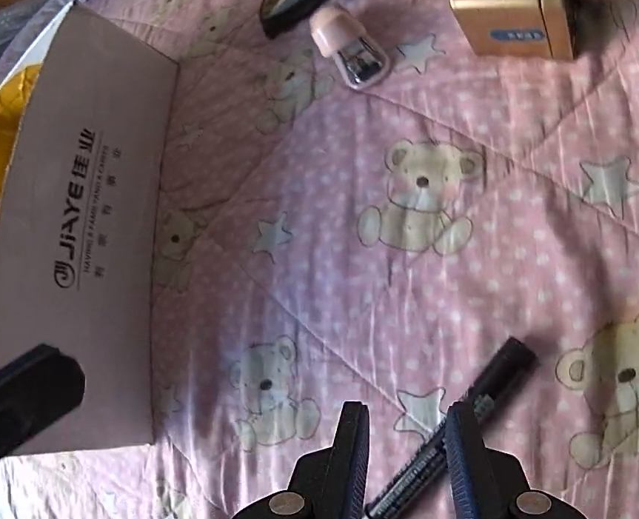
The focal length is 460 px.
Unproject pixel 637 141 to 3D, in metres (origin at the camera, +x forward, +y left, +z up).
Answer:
(0.160, -0.135, 0.055)

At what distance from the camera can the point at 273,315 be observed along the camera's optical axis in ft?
0.809

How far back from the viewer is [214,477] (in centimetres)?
24.8

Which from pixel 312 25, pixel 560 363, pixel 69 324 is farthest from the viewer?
pixel 69 324

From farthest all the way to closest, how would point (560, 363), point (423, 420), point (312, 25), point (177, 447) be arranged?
point (177, 447) > point (312, 25) > point (423, 420) > point (560, 363)

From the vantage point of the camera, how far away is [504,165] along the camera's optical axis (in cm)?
19.4

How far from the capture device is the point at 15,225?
0.226 metres

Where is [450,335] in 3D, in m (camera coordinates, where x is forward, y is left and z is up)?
(0.191, -0.057, -0.033)

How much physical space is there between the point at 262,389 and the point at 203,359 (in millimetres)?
50

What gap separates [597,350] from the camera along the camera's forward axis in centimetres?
15.4

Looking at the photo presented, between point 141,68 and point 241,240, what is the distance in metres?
0.182

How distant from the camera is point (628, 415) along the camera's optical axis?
0.141 m

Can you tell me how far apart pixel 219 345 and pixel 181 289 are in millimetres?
54

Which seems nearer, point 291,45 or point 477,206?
point 477,206

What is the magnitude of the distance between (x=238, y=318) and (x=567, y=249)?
0.587 feet

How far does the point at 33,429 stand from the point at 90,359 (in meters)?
0.157

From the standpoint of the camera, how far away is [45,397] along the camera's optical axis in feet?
0.389

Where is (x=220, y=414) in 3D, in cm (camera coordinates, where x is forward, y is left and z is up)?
(25.5, 6.1, -9.0)

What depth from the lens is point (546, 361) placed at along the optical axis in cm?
16.5

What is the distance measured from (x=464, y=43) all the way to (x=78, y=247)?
258 millimetres

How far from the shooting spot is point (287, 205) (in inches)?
10.13

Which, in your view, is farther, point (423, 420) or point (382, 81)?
point (382, 81)
